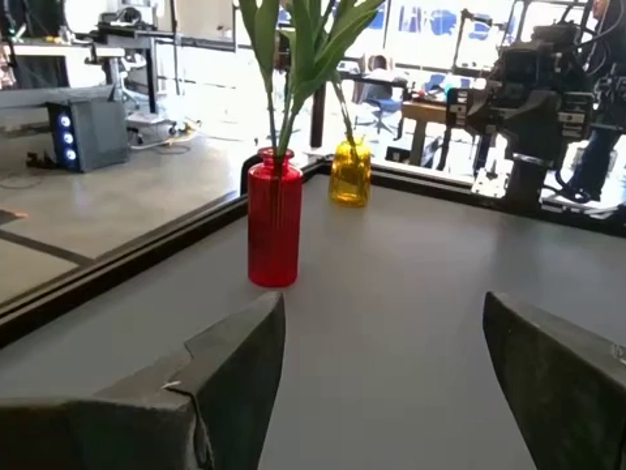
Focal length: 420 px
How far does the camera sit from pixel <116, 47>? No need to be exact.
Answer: 147 in
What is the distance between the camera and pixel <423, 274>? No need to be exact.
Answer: 19 in
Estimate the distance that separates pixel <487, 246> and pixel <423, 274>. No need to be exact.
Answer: 6 in
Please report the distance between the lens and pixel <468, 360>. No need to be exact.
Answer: 14 in
